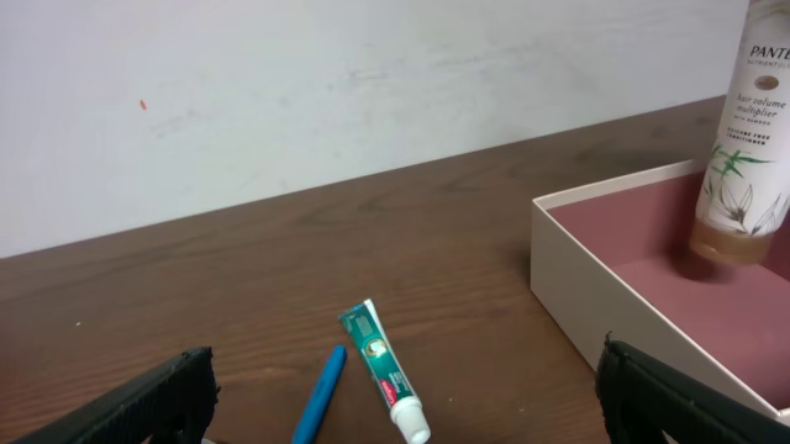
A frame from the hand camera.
Q1. Give the along-axis distance from the fingertip plane to the Pantene bottle at pixel (742, 204).
A1. ~185 mm

Q2. Give the along-axis distance from the fingertip plane to the tube at pixel (361, 321).
A2. ~192 mm

Q3. How far is the tube at pixel (361, 321) displaced sideways from the gripper fingers?
A3. left 30 mm

Q4. Which way is the Pantene bottle at pixel (742, 204) from the gripper, left or right?
A4. right

